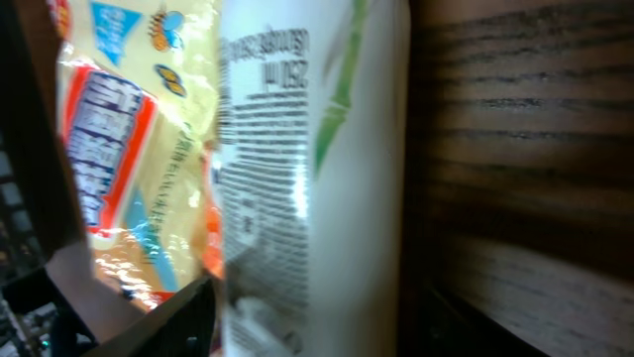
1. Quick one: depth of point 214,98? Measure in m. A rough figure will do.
0.14 m.
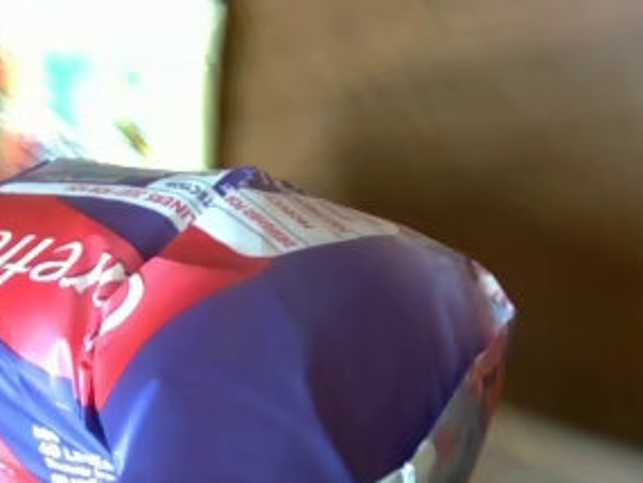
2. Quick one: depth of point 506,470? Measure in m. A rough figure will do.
0.19 m.
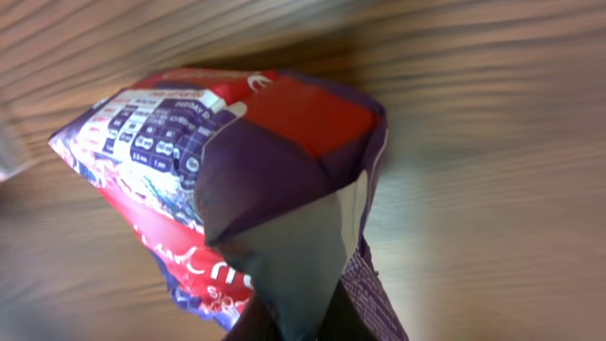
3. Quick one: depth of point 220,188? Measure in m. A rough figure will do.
0.08 m.
